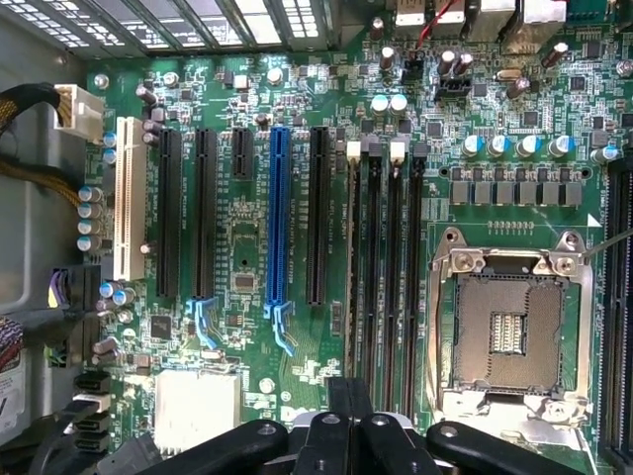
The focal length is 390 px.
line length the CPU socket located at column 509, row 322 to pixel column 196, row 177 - 0.176 metres
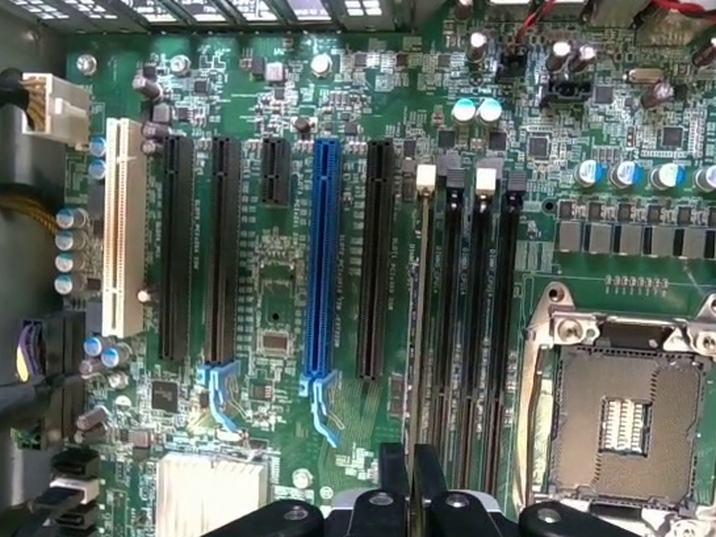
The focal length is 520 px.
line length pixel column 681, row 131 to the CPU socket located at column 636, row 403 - 0.100 metres
